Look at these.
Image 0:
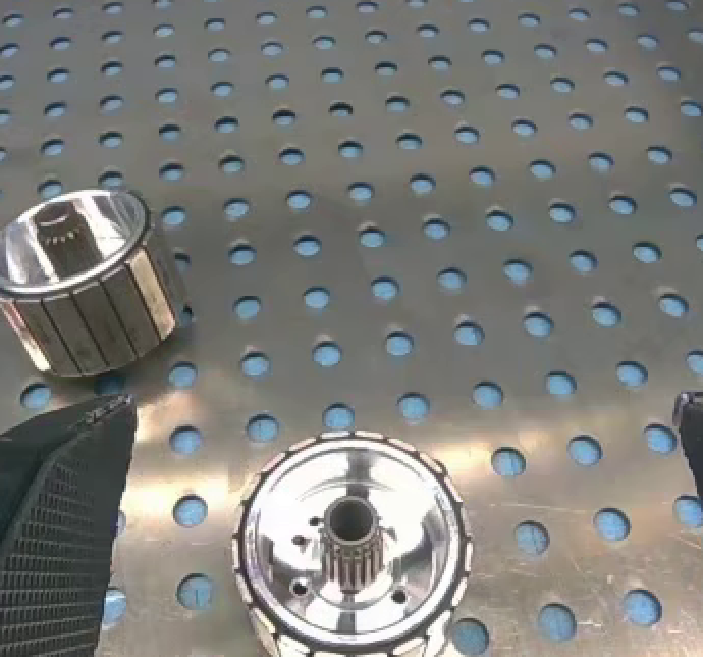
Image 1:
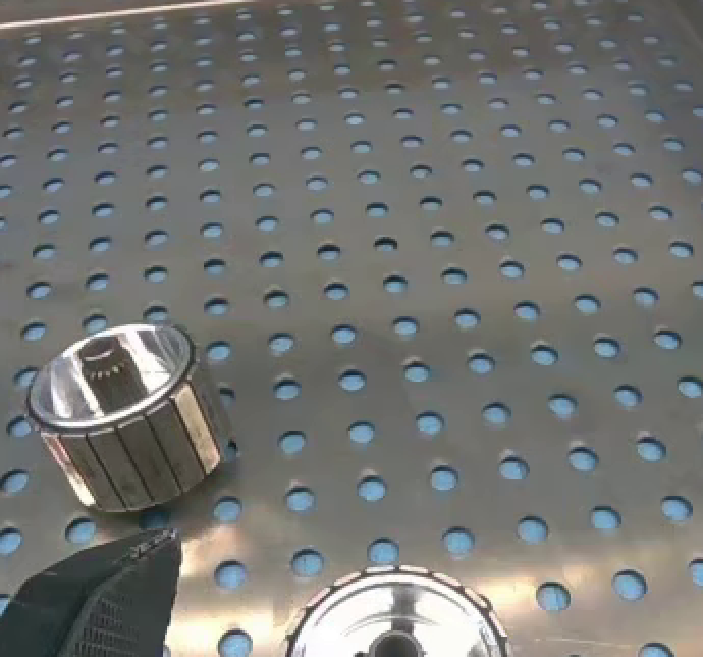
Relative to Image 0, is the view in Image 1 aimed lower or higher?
higher
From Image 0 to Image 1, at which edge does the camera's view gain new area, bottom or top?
top
